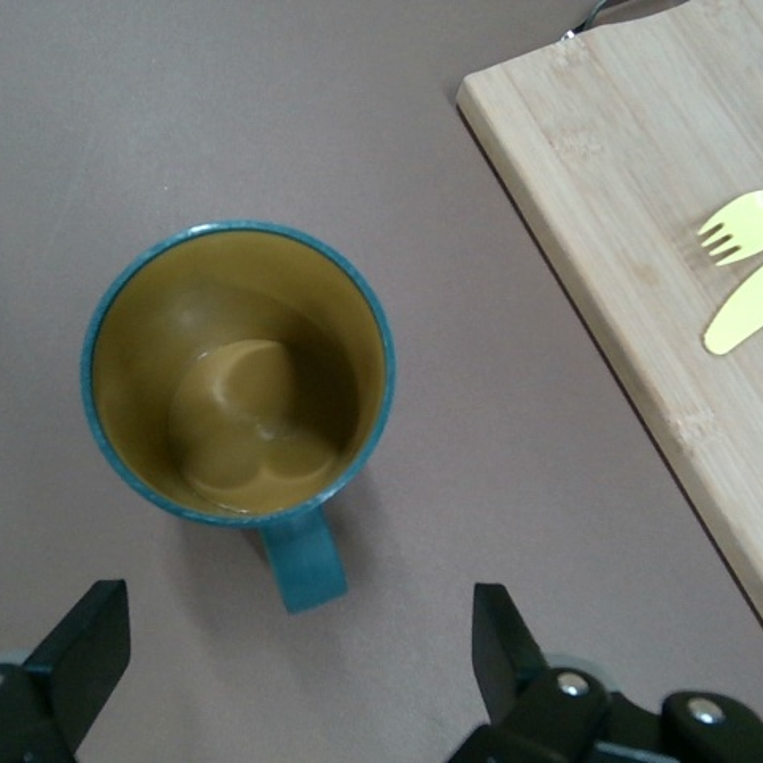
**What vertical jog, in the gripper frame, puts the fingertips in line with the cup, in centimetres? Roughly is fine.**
7 cm up.

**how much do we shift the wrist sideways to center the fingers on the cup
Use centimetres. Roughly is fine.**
3 cm left.

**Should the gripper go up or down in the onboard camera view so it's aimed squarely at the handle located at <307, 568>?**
Up.

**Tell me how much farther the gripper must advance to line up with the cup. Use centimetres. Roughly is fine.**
10 cm.

